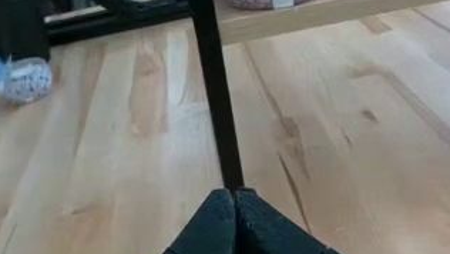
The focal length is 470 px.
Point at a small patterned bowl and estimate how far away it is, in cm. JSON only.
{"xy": [23, 89], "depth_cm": 54.2}
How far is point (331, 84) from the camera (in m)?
0.449
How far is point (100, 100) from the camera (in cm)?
51.8
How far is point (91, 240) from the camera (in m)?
0.328
